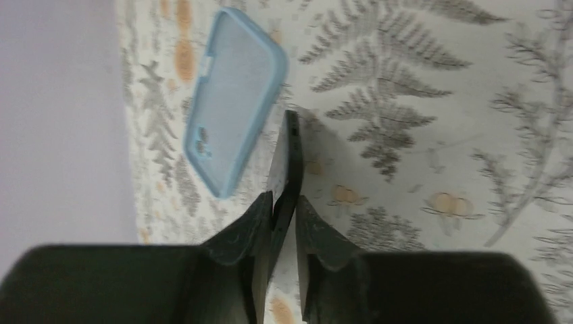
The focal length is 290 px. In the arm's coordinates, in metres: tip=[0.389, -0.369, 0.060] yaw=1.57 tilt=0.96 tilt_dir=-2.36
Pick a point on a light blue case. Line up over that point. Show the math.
Light blue case: pixel (241, 75)
Spot straight below the gripper: (335, 182)
Gap right in the image ≈ -0.084 m
Gap up in the image ≈ 0.065 m
Image right, in the arm's axes = (cos(yaw), sin(yaw)) = (cos(1.57), sin(1.57)) = (0.001, 1.000)
Image up, in the arm's axes = (-sin(yaw), cos(yaw)) = (-1.000, 0.001)
Move = gap right × image right + gap up × image up = -0.084 × (0.001, 1.000) + 0.065 × (-1.000, 0.001) = (-0.065, -0.084) m
Goal = tip + move = (0.389, -0.369) + (-0.065, -0.084) = (0.324, -0.453) m
Distance to move = √((-0.065)² + (-0.084)²) = 0.106 m
Lined up before the move (within 0.02 m)? 0.106 ≥ 0.02, so no
